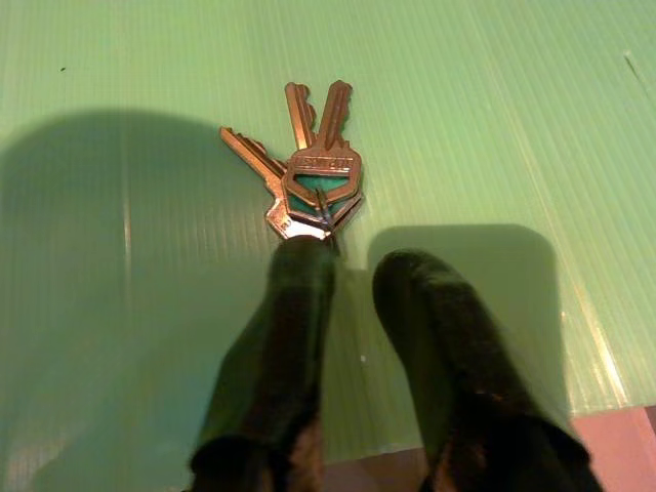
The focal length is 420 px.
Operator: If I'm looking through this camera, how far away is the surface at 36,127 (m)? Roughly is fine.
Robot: Close to 0.14 meters.
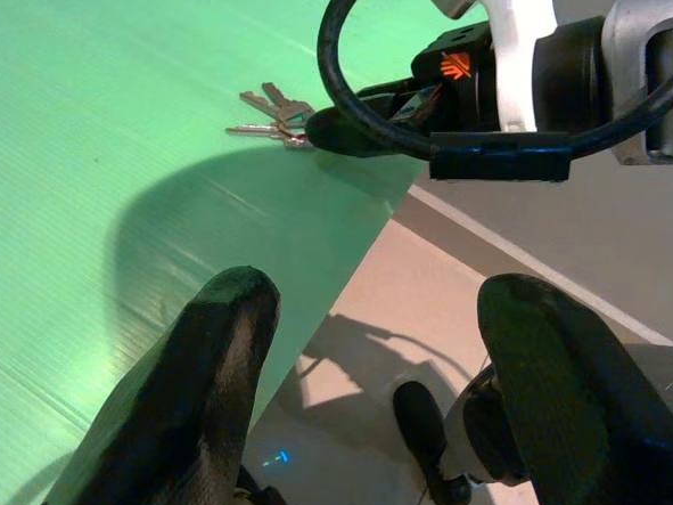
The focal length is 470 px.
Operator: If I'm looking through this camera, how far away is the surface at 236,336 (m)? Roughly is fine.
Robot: Close to 0.08 meters.
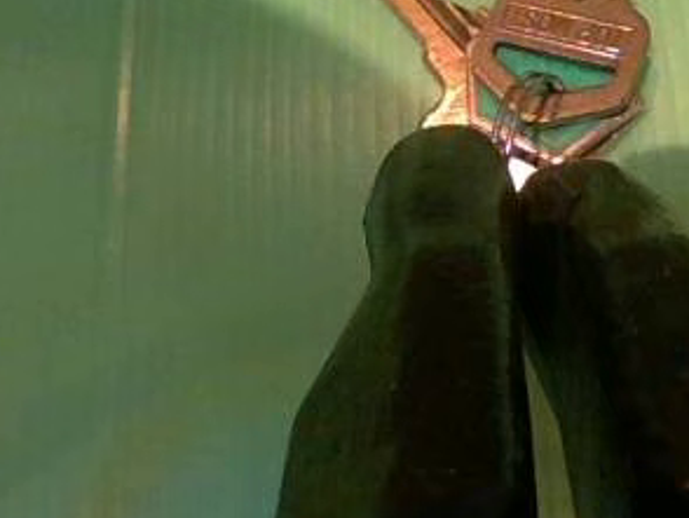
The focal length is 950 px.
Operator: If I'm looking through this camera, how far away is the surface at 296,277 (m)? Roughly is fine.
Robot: Close to 0.12 meters.
